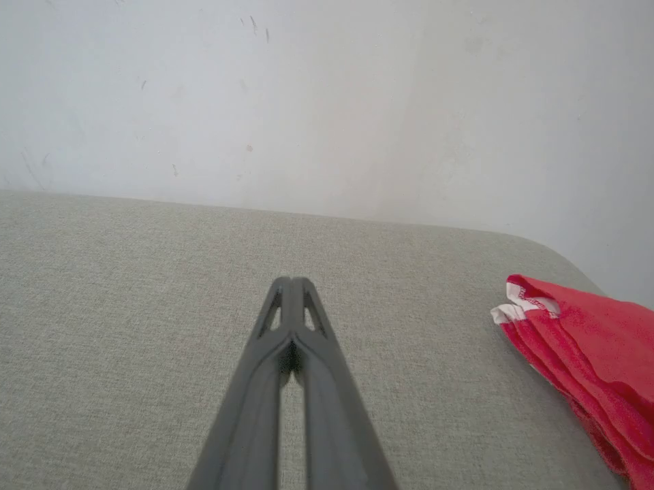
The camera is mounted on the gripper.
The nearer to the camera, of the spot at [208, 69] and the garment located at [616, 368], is the garment located at [616, 368].
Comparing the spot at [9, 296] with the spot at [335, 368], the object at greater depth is the spot at [9, 296].
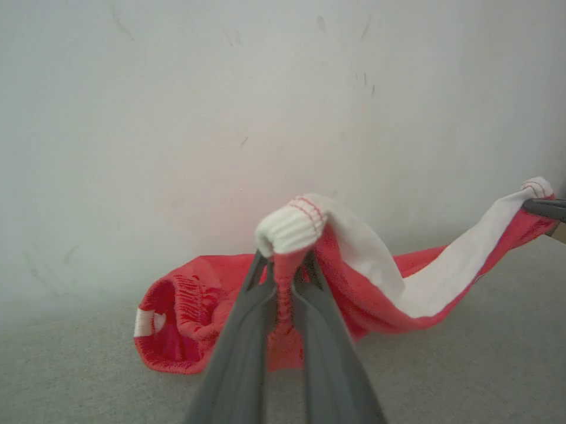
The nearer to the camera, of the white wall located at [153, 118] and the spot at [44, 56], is the spot at [44, 56].
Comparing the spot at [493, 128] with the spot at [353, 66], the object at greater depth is the spot at [493, 128].
